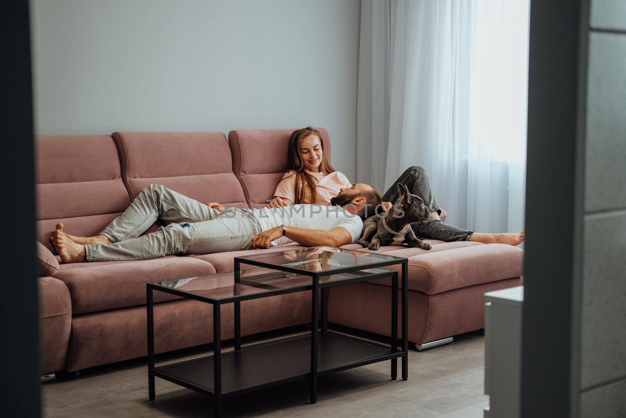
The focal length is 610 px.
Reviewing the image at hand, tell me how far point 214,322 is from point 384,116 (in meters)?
3.27

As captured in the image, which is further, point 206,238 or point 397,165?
point 397,165

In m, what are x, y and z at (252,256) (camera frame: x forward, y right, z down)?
(2.81, -0.28, 0.22)

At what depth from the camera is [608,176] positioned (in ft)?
3.32

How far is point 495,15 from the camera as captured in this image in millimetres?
4203

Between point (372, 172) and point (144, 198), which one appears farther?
point (372, 172)

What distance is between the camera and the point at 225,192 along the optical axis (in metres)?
3.68

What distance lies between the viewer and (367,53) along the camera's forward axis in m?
5.01

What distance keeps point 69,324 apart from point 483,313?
2.01 m

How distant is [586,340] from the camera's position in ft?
3.31

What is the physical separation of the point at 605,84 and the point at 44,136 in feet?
9.49

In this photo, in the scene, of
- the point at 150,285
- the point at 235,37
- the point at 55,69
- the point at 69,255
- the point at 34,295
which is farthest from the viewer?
the point at 235,37

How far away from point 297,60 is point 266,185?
1262mm

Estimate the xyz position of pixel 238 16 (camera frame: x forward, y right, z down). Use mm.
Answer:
(4320, -524, -1358)

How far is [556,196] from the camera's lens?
992 millimetres

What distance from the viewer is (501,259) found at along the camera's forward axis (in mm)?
3199

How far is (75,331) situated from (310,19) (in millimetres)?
3109

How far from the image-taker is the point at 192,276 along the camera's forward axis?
277 centimetres

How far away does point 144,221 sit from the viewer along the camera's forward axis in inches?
128

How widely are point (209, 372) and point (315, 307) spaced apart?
472mm

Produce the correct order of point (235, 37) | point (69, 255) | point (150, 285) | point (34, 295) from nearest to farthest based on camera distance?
point (34, 295)
point (150, 285)
point (69, 255)
point (235, 37)

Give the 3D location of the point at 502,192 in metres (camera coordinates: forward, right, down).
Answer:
(4.27, 1.32, -0.11)

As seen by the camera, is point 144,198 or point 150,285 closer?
point 150,285
